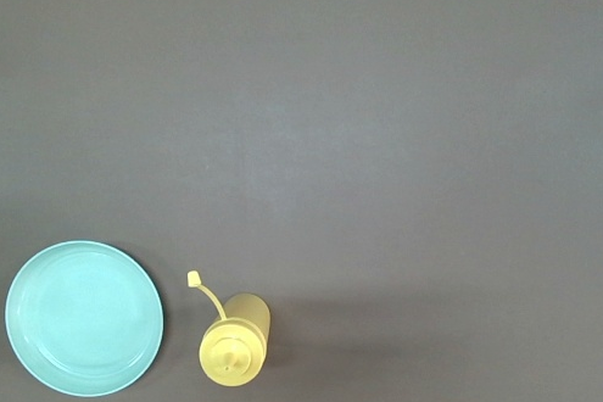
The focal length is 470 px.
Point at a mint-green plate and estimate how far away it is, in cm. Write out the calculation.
Pixel: (83, 305)
Opposite edges: (27, 262), (140, 375)
Span in the image = √((140 - 27)² + (375 - 262)²) = 160 px
Physical span ≈ 19.8 cm
Depth = focal length · physical span / span in the image = 470 · 19.8 / 160 = 58.2 cm
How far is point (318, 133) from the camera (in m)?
0.585
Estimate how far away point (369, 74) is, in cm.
57.8
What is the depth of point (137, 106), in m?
0.583
